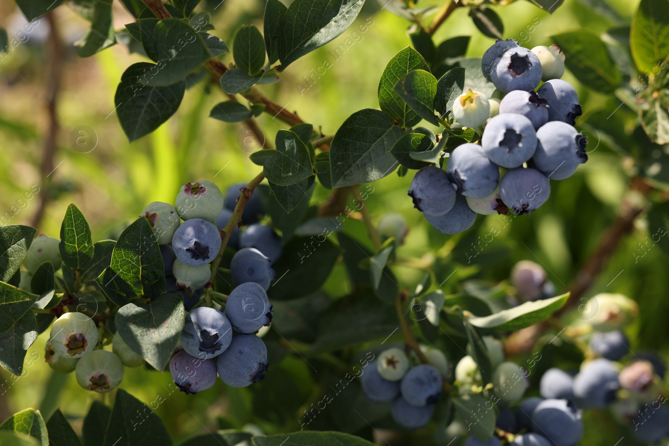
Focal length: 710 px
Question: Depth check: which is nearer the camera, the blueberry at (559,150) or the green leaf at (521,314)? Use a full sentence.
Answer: Of the blueberry at (559,150) and the green leaf at (521,314), the one in front from the camera's view is the blueberry.

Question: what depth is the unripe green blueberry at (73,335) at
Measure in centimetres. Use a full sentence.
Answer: The estimated depth of the unripe green blueberry at (73,335) from the camera is 18.8 centimetres.

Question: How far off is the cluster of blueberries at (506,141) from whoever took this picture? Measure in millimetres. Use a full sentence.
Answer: The z-distance from the camera to the cluster of blueberries at (506,141) is 173 millimetres.

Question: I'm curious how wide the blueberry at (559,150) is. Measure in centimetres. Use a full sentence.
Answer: The span of the blueberry at (559,150) from edge to edge is 1.4 centimetres.

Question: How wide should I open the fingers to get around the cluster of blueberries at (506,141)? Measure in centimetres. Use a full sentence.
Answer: A gripper closing on the cluster of blueberries at (506,141) needs an opening of about 3.4 centimetres.

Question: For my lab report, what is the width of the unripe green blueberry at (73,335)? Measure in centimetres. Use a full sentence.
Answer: Width-wise, the unripe green blueberry at (73,335) comes in at 1.2 centimetres.

